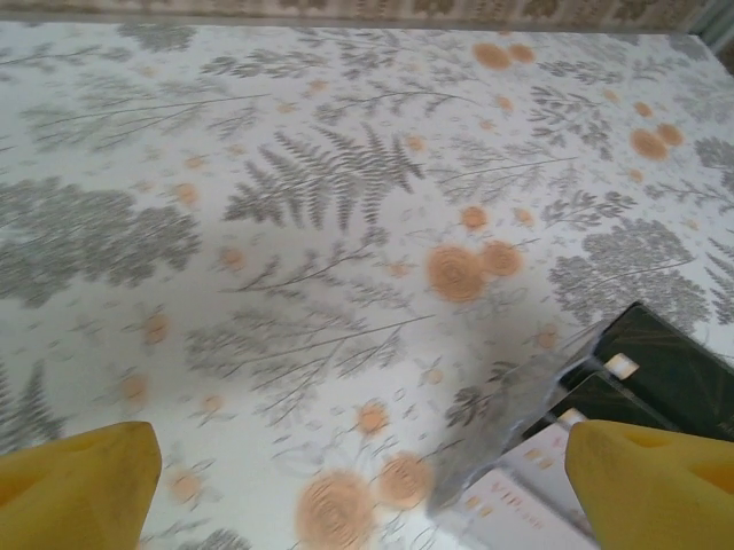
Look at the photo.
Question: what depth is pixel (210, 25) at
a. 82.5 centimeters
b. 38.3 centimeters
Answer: b

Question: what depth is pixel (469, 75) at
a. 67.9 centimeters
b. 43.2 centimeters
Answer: b

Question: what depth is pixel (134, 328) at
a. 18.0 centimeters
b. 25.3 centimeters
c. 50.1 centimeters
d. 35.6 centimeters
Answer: b

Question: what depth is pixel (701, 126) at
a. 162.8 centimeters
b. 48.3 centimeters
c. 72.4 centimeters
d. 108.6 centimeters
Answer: b

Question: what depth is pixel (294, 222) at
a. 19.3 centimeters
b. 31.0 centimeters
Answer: b

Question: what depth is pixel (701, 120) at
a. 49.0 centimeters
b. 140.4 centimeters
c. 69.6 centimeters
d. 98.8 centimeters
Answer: a

